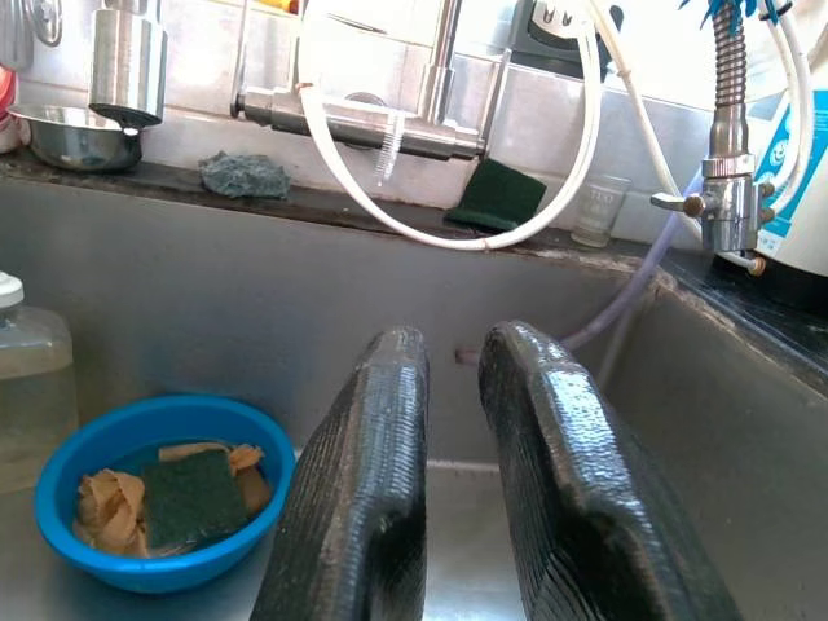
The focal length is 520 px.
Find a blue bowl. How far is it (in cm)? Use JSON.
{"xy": [159, 421], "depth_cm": 41.7}
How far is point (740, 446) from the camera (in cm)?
31.7
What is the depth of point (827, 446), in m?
0.27
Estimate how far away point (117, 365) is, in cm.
41.7
